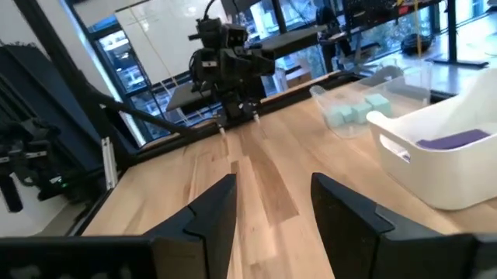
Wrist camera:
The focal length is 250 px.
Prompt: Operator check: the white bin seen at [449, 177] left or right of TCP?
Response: Right for the white bin seen at [449, 177].

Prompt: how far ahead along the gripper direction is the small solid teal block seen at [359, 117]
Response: 338 mm from the fingertips.

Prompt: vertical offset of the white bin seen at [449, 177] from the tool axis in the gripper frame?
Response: You'd move 62 mm down.

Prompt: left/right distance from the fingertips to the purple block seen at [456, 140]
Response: Something like 243 mm right.

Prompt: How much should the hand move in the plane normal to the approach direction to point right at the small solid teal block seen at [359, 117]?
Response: You'd move 180 mm right and 64 mm down.

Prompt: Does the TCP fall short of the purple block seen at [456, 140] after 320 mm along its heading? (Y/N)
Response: N

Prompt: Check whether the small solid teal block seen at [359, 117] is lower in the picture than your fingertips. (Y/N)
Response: N.

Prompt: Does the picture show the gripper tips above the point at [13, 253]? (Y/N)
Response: Y.

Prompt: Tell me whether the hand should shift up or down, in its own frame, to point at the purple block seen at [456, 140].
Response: It's down.

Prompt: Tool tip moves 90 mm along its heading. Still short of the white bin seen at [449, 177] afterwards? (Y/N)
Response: Y

